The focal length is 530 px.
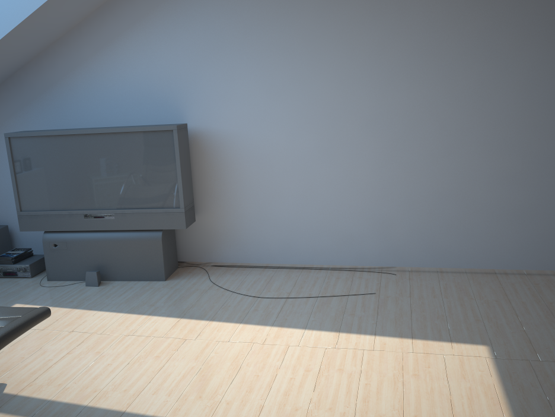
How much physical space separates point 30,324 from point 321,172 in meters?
3.03

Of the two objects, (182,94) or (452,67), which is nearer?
(452,67)

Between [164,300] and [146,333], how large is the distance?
63 cm

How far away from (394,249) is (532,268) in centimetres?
120

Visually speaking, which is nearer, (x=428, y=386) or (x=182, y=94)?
(x=428, y=386)

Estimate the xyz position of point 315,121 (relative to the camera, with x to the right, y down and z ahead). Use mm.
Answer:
(342, -790, 4798)

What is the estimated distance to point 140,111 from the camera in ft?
16.9

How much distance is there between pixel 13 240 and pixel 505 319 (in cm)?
503

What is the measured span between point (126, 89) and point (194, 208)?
4.40ft

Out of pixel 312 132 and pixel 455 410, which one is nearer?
pixel 455 410

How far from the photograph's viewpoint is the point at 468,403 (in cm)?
282

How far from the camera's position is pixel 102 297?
182 inches

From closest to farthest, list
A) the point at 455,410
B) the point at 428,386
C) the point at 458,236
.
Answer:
the point at 455,410 → the point at 428,386 → the point at 458,236

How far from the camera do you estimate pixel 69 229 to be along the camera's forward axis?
5032 millimetres

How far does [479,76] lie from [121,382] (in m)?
3.63

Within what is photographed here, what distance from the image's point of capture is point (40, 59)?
528cm

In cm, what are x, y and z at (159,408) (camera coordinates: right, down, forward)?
(-65, 111, 290)

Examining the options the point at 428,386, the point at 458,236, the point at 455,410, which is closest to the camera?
the point at 455,410

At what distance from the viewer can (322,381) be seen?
3.10 meters

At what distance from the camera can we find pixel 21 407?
117 inches

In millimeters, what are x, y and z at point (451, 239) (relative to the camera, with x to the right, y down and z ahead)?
(1570, 276, 4756)

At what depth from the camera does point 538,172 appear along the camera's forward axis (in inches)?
176

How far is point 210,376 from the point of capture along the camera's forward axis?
321 cm
